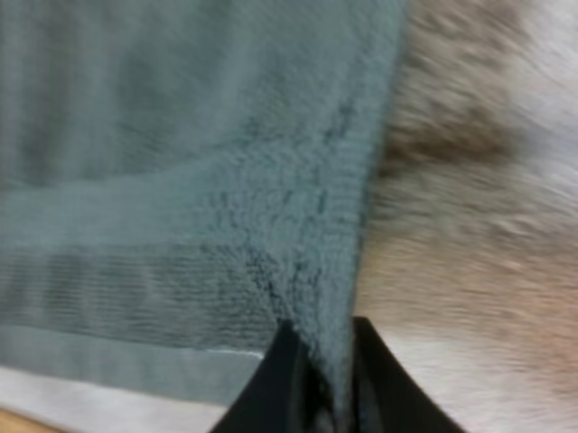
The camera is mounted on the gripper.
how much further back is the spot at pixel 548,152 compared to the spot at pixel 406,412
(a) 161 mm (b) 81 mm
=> (b) 81 mm
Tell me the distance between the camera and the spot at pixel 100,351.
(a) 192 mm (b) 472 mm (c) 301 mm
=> (a) 192 mm
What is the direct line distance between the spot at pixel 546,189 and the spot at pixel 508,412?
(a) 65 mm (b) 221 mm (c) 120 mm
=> (a) 65 mm
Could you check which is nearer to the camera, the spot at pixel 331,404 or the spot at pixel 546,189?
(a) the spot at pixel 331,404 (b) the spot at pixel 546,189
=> (a) the spot at pixel 331,404
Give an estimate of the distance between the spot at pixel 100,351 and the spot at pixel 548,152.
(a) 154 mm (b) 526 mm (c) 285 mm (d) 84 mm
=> (a) 154 mm
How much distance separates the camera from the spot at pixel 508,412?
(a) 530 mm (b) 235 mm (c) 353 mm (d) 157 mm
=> (d) 157 mm
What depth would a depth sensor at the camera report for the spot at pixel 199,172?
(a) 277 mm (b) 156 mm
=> (b) 156 mm
